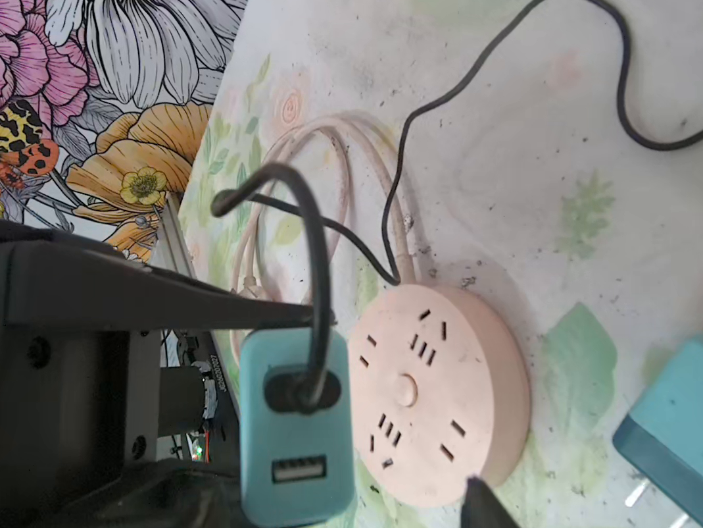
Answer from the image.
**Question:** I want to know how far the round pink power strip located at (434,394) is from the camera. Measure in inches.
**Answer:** 8.4

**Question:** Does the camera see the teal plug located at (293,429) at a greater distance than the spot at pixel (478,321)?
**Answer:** nope

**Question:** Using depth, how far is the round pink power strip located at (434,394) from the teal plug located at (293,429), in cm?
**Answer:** 12.3

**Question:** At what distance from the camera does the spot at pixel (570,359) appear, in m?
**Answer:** 0.195

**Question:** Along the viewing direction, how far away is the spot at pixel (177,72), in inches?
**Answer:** 21.6

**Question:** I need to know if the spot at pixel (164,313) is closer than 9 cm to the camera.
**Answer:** nope

